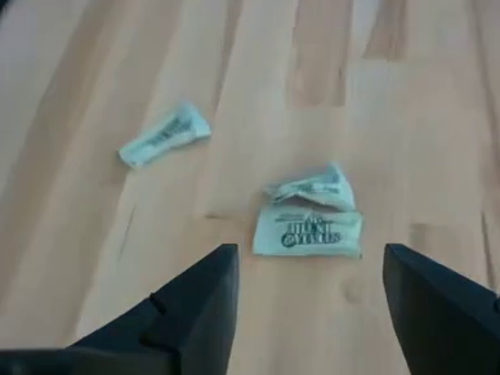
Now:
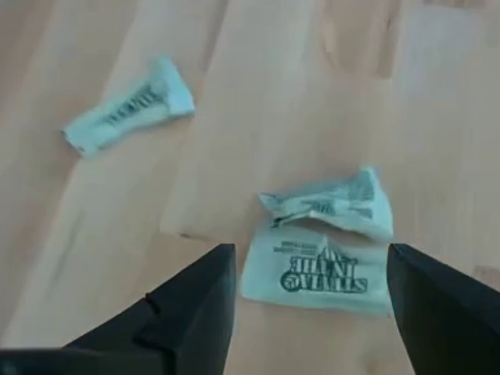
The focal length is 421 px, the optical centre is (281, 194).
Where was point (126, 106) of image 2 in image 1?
[163, 133]
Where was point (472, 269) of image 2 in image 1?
[408, 226]
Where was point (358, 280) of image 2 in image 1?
[334, 234]
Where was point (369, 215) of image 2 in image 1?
[337, 192]
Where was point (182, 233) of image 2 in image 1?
[210, 215]
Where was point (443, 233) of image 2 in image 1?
[388, 203]
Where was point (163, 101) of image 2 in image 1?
[189, 128]
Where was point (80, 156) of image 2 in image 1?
[131, 168]
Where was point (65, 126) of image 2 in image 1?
[119, 148]
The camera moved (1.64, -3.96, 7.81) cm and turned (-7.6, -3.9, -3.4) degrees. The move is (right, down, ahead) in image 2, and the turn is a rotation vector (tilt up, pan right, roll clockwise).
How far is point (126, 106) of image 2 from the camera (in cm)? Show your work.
In image 1: (163, 133)
Lens distortion: small
With the camera's turn undone = (163, 133) rotated by (7.6, 3.9, 3.4) degrees = (196, 70)
Disparity in x = 196 − 126 = 70 px
Pixels from centre = 196 − 281 = -85 px
Depth = (focal length × move right − pixels from centre × move ahead) ÷ disparity = (421 × 1.64 − (-85) × 7.81) ÷ 70 = (690.44 − (-663.85)) ÷ 70 = 1354.29 ÷ 70 = 19.3 cm
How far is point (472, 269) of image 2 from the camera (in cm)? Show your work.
In image 1: (408, 226)
Lens distortion: small
With the camera's turn undone = (408, 226) rotated by (7.6, 3.9, 3.4) degrees = (439, 179)
Disparity in y = 179 − 269 = -90 px
Pixels from centre = 179 − 194 = -15 px
Depth = (focal length × move down − pixels from centre × move ahead) ÷ disparity = (421 × (-3.96) − (-15) × 7.81) ÷ (-90) = (-1667.16 − (-117.15)) ÷ (-90) = -1550.01 ÷ (-90) = 17.2 cm
